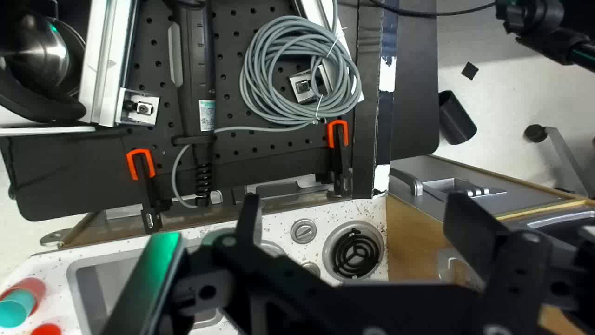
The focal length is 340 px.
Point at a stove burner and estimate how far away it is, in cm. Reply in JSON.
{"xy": [356, 255], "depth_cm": 69.0}
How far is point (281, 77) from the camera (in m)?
0.462
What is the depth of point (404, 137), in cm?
54.6
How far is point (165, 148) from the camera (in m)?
0.447
